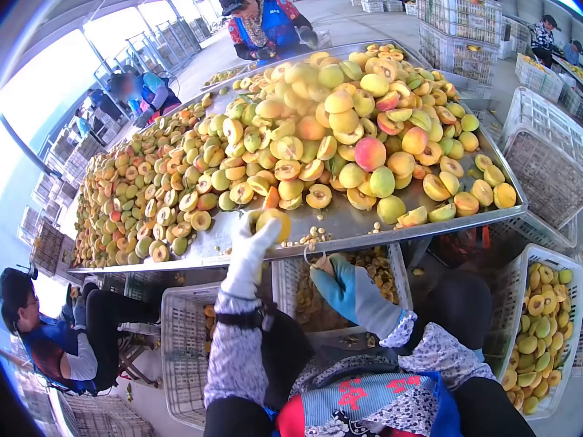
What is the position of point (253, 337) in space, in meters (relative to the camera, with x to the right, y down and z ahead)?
(-0.068, 0.197, 0.333)

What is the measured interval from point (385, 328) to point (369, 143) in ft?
1.103

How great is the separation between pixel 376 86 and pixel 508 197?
1.279 feet

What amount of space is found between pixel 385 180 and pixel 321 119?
193 millimetres

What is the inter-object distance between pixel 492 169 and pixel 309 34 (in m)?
1.150

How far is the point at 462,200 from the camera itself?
352 millimetres

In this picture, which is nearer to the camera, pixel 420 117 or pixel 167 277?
pixel 420 117

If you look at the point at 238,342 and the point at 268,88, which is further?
the point at 268,88

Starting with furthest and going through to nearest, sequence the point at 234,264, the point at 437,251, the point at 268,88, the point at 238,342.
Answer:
the point at 437,251, the point at 268,88, the point at 234,264, the point at 238,342

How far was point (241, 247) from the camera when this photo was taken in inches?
14.13

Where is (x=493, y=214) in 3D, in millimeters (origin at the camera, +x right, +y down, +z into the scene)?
(401, -10, 311)

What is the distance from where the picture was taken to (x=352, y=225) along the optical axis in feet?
1.575

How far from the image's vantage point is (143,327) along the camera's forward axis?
0.856 meters

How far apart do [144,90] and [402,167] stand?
6.318 feet

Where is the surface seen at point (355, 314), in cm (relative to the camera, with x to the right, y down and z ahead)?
(9.2, 14.1, 29.7)

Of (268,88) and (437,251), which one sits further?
(437,251)

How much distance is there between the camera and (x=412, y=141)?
0.400m

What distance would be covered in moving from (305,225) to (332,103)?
279 millimetres

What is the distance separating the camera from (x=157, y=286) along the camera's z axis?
105.1cm

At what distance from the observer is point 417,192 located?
0.455 meters

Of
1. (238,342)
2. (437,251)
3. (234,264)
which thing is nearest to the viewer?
(238,342)

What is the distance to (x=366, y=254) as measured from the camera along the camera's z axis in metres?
0.725

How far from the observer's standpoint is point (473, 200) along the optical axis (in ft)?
1.139
